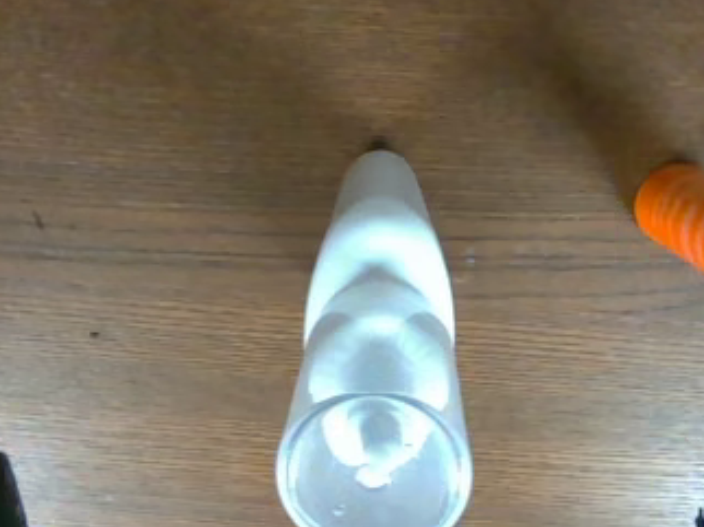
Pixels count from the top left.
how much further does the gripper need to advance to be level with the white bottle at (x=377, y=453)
14 millimetres
